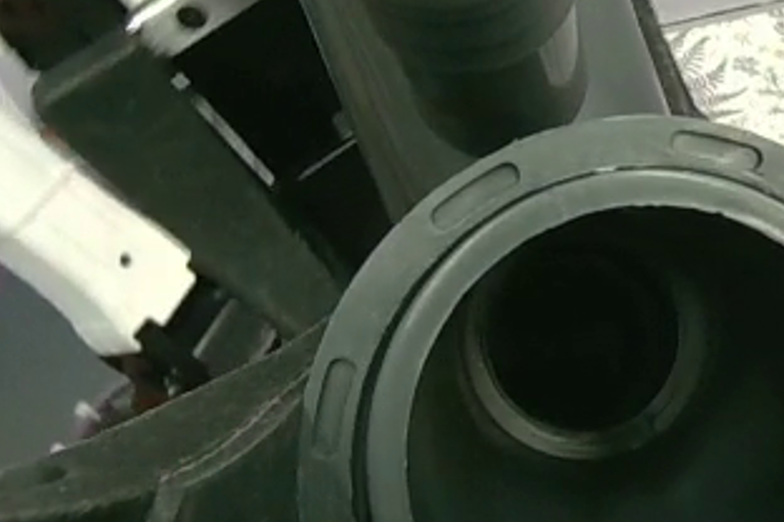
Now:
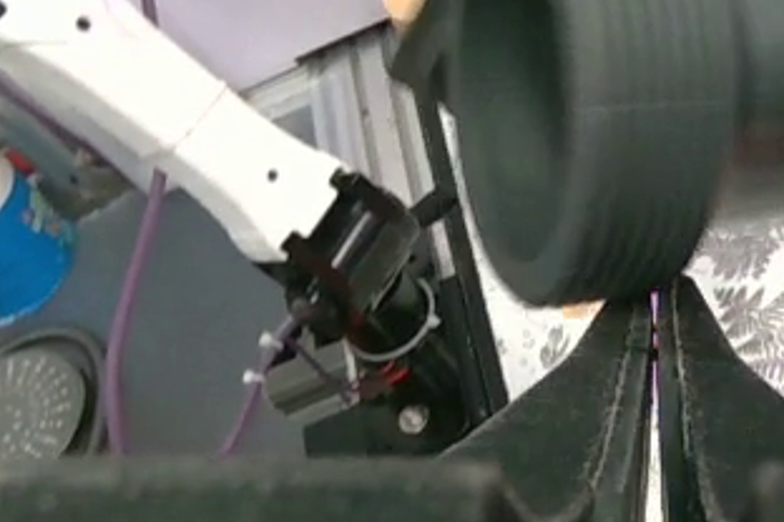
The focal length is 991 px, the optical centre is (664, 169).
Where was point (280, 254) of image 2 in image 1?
[132, 345]
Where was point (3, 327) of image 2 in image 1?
out of view
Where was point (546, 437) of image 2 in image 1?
on the gripper
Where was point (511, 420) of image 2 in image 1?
on the gripper
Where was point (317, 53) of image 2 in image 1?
hidden
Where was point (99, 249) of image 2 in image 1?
out of view
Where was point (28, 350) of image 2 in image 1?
out of view
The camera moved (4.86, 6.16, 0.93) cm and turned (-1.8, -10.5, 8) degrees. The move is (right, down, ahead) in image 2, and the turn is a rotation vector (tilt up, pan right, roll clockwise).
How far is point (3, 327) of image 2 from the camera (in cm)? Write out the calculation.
Same point in image 1: out of view, so can't triangulate
Depth ≈ 77.6 cm
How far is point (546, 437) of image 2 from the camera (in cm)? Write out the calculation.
Same point in image 1: it moves with the camera, so can't triangulate
Depth ≈ 8.5 cm
